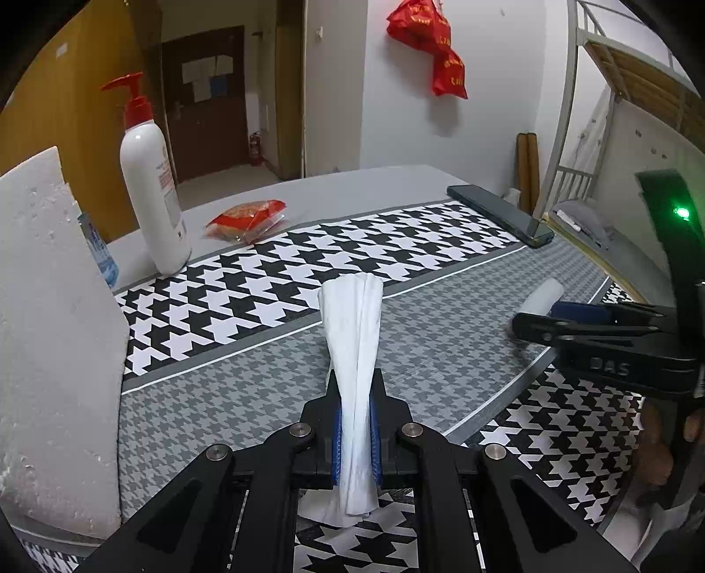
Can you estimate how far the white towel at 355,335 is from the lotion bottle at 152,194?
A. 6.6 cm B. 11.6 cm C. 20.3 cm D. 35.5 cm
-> C. 20.3 cm
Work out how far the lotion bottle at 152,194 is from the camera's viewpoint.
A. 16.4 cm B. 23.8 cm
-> A. 16.4 cm
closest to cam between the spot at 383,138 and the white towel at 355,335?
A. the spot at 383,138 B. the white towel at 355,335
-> B. the white towel at 355,335
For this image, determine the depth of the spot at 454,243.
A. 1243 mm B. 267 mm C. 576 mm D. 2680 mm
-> B. 267 mm
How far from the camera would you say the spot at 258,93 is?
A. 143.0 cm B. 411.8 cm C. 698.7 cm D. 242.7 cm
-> D. 242.7 cm
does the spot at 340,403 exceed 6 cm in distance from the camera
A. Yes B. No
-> A. Yes
